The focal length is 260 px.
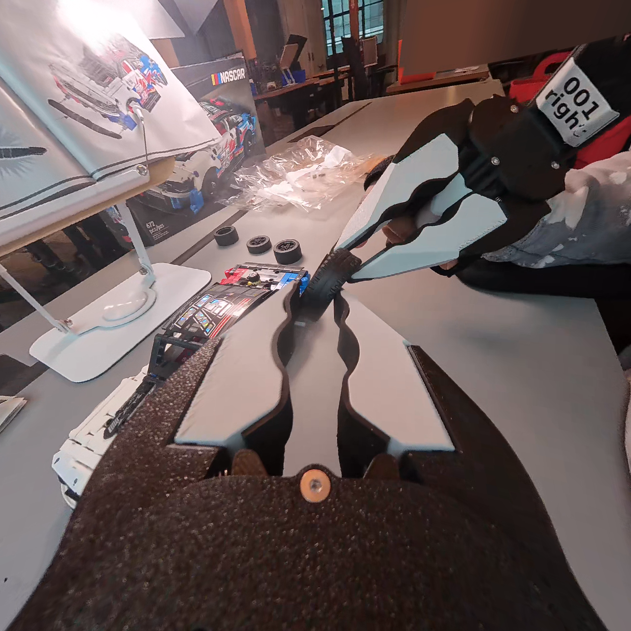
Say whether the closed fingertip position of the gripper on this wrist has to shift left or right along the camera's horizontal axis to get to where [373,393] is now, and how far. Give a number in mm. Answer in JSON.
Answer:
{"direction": "right", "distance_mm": 17}

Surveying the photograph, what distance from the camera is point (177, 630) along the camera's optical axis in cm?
3.6

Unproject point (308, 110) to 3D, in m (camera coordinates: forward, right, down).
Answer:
(3.609, -0.101, -2.789)

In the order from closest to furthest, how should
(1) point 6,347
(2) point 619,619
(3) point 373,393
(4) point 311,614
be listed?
1. (4) point 311,614
2. (3) point 373,393
3. (2) point 619,619
4. (1) point 6,347

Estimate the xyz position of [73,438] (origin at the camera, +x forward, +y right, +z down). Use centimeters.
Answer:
(20.3, -18.6, 9.4)

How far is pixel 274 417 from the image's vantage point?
0.069 meters

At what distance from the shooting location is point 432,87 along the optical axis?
2.115 m

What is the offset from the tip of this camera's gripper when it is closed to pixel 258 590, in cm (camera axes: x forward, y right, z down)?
(-11.3, -0.9, 5.6)

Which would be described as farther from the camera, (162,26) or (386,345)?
(162,26)

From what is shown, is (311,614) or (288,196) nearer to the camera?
(311,614)

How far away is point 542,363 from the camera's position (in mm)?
233

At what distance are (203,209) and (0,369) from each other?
17.70 inches

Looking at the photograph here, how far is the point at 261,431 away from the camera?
0.067m

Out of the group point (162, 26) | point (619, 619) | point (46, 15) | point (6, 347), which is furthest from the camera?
point (162, 26)

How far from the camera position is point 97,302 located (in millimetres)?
422

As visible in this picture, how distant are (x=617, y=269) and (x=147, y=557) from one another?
414 mm

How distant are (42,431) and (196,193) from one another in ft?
1.688

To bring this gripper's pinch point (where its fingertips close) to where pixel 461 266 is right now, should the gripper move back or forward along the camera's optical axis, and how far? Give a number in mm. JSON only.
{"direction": "forward", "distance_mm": 28}

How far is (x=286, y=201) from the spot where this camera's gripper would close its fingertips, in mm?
492

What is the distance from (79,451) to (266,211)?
21.03 inches

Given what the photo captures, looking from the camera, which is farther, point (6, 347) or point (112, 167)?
point (6, 347)

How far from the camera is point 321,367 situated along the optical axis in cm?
26.9

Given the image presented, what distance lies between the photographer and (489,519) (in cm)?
5.1

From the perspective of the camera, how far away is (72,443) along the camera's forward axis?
0.200m

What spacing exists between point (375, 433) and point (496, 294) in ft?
1.011

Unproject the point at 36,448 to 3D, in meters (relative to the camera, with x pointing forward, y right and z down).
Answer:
(0.254, -0.267, 0.128)

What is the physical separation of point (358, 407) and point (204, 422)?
0.040 metres
